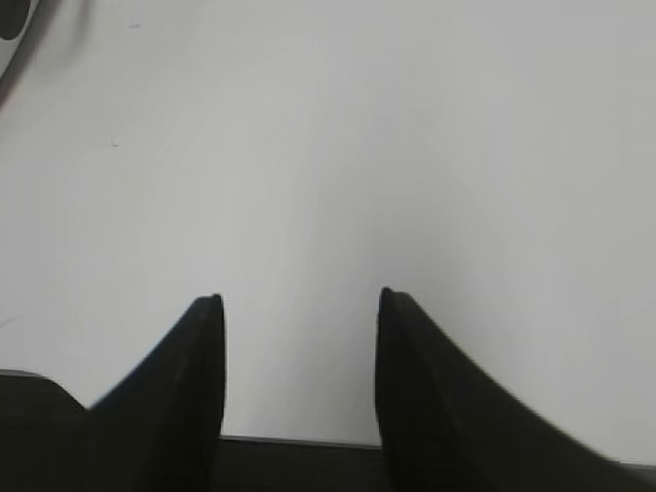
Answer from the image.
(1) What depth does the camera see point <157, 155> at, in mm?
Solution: 378
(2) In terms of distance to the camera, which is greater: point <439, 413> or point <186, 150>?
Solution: point <186, 150>
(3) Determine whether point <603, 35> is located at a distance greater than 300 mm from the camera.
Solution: Yes
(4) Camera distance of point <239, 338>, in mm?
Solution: 335
